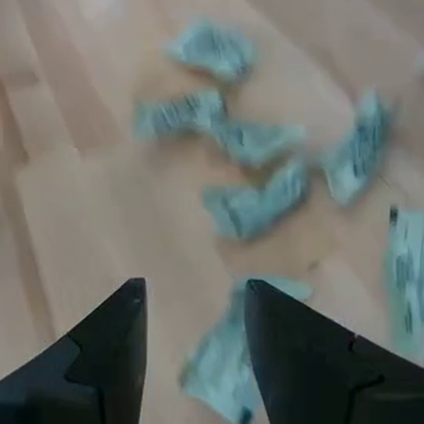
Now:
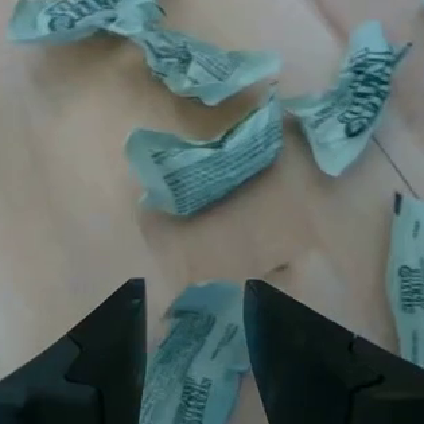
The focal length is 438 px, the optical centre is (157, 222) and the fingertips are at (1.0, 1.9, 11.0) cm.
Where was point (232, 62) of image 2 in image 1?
[270, 135]
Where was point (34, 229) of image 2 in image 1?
[150, 255]
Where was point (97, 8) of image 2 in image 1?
[185, 115]
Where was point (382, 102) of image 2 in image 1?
[377, 148]
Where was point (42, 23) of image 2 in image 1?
[151, 130]
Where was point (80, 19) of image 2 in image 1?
[173, 124]
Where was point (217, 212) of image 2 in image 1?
[266, 234]
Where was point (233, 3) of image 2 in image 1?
[276, 92]
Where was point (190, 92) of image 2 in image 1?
[243, 159]
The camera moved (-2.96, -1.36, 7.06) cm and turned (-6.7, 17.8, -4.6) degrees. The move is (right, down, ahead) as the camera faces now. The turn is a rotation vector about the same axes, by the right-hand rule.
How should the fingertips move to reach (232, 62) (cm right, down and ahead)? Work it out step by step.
Match in image 1: (270, 135)
Lens distortion: small
With the camera's turn undone = (270, 135) rotated by (6.7, -17.8, 4.6) degrees = (141, 88)
Disparity in x = 141 − 232 = -91 px
Pixels from centre = 141 − 157 = -16 px
Depth = (focal length × move right − pixels from centre × move ahead) / disparity = (438 × (-2.96) − (-16) × 7.06) / (-91) = (-1296.48 − (-112.96)) / (-91) = -1183.52 / (-91) = 13.0 cm
Right of the camera = (x − centre x) × depth / focal length = (232 − 157) × 13.0 / 438 = 2.2 cm
Down from the camera = (y − centre y) × depth / focal length = (62 − 222) × 13.0 / 438 = -4.7 cm
Offset = (right, down, depth) − fingertips = (2.2, -4.7, 13.0) − (1.0, 1.9, 11.0) = (1.2, -6.6, 2.0) cm
Between the fingers? no
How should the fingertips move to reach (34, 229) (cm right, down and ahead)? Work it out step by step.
Match in image 1: (150, 255)
Lens distortion: small
With the camera's turn undone = (150, 255) rotated by (6.7, -17.8, 4.6) degrees = (8, 197)
Disparity in y = 197 − 229 = -32 px
Pixels from centre = 197 − 222 = -25 px
Depth = (focal length × move down − pixels from centre × move ahead) / disparity = (438 × (-1.36) − (-25) × 7.06) / (-32) = (-595.68 − (-176.5)) / (-32) = -419.18 / (-32) = 13.1 cm
Right of the camera = (x − centre x) × depth / focal length = (34 − 157) × 13.1 / 438 = -3.7 cm
Down from the camera = (y − centre y) × depth / focal length = (229 − 222) × 13.1 / 438 = 0.2 cm
Offset = (right, down, depth) − fingertips = (-3.7, 0.2, 13.1) − (1.0, 1.9, 11.0) = (-4.7, -1.7, 2.1) cm
Between the fingers? no
